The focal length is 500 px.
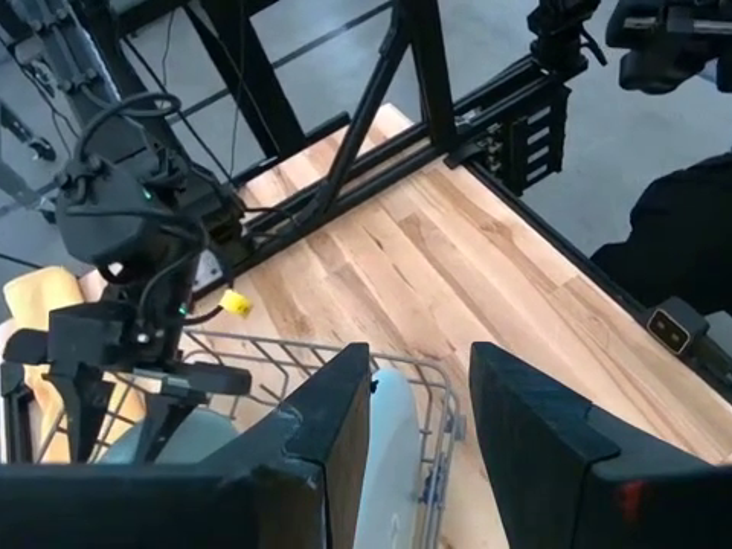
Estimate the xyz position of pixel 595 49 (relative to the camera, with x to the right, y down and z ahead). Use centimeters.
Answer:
(39.1, -38.3, 82.7)

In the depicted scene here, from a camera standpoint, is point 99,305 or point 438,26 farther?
point 438,26

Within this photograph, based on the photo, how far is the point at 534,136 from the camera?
874mm

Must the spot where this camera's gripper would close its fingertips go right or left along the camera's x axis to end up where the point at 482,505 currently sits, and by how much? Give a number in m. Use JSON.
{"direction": "right", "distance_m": 0.106}

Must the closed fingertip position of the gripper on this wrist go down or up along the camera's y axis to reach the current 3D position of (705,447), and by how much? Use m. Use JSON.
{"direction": "down", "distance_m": 0.152}

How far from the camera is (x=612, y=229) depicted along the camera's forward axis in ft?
5.26

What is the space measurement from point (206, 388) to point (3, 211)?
2837 millimetres

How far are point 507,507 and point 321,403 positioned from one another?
0.04 metres

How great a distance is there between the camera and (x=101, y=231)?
0.34m

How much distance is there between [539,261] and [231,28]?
89.2 centimetres

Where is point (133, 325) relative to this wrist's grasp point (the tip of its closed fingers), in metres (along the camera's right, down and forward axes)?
(-0.181, 0.017, 0.251)

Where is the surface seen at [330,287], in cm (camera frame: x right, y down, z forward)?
(-5.1, 1.9, 71.0)

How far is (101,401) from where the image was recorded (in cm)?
39.1

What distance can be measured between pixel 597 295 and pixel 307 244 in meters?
0.42

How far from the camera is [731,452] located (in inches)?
18.32

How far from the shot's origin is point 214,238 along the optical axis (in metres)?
0.73

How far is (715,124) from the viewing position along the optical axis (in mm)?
1745

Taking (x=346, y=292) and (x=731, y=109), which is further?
(x=731, y=109)

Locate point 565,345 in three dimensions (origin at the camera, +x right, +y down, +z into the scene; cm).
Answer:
(23.3, 8.3, 56.8)

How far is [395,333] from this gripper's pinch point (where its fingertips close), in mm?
531

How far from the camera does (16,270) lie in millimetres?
2353

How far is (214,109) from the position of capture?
2.57 meters

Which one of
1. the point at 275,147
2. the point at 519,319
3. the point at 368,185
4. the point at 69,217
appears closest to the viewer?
the point at 69,217

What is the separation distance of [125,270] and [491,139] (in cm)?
64.5

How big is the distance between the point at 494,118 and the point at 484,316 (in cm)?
37.5

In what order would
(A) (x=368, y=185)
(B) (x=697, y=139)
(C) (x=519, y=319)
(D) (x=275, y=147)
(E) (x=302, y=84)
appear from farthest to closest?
(E) (x=302, y=84), (B) (x=697, y=139), (D) (x=275, y=147), (A) (x=368, y=185), (C) (x=519, y=319)

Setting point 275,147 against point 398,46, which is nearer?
point 398,46
